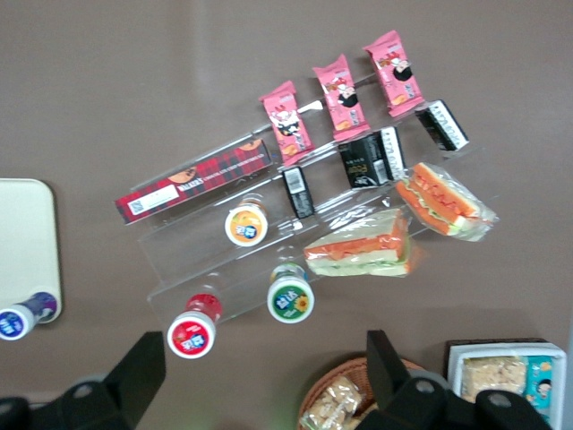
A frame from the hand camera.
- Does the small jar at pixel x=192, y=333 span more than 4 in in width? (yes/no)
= no
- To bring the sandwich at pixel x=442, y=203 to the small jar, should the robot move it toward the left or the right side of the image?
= left
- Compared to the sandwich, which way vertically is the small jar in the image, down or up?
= down
